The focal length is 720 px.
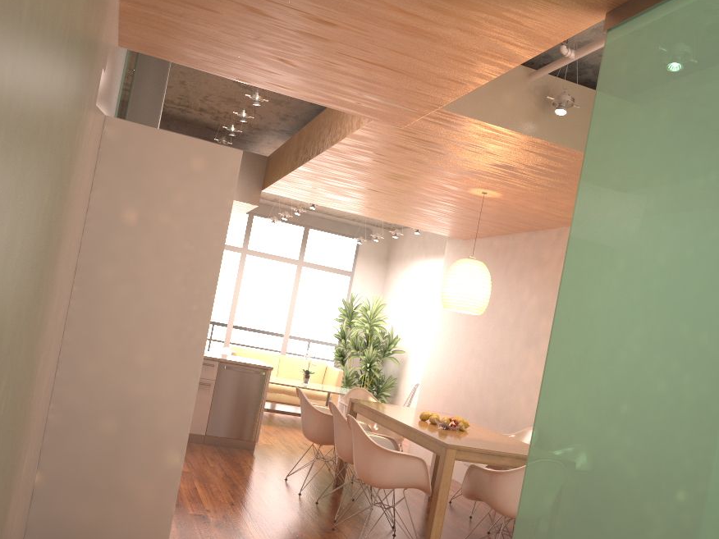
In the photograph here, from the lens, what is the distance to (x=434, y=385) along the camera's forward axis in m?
8.96

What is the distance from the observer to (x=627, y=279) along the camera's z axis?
82.4 inches

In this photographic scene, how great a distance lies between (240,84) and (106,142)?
2986 mm

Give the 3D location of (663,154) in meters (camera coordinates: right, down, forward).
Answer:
(0.85, -0.32, 2.07)

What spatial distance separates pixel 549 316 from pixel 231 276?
6.88 m

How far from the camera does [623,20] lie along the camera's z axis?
238cm

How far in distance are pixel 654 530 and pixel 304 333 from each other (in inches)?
445

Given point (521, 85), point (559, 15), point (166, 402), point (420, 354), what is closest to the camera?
point (559, 15)

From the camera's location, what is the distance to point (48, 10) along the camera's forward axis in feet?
4.16

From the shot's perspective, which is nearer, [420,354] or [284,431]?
[284,431]

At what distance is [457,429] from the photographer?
555cm

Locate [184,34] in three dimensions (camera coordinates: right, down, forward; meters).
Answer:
(-0.80, -1.07, 3.39)

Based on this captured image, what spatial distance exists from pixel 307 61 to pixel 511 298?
4.81m

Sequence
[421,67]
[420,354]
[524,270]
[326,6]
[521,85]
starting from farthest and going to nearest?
[420,354]
[524,270]
[521,85]
[421,67]
[326,6]

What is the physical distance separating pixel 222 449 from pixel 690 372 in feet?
19.8

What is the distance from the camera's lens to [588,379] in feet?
7.07

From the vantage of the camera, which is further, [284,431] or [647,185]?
[284,431]

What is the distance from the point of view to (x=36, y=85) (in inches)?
50.8

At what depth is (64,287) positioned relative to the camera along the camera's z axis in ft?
10.1

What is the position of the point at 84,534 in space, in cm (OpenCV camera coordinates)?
(-143, 138, 366)

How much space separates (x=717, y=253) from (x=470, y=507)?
17.7ft

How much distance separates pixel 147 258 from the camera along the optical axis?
3797 mm

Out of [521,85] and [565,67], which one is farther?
[565,67]
